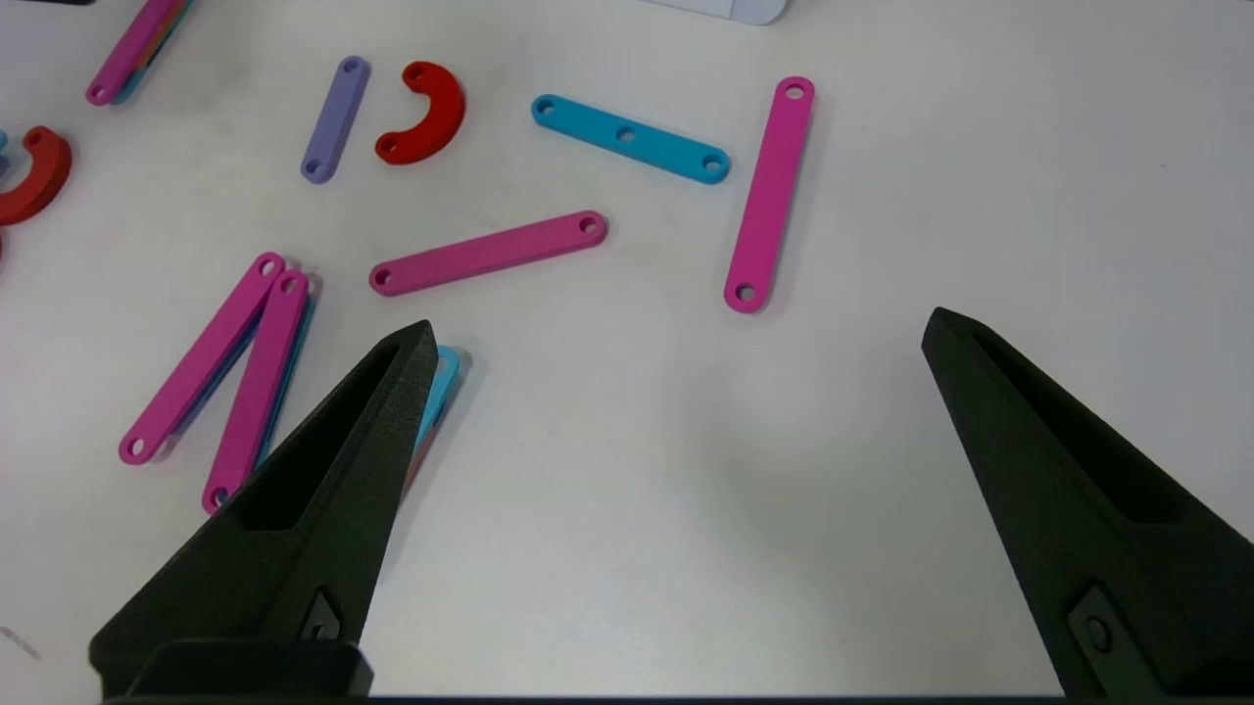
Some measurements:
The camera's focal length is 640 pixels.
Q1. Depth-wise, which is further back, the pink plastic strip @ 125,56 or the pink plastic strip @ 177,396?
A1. pink plastic strip @ 125,56

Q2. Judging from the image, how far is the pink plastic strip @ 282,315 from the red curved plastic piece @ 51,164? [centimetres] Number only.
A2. 22.8

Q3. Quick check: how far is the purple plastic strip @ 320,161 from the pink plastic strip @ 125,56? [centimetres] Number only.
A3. 19.0

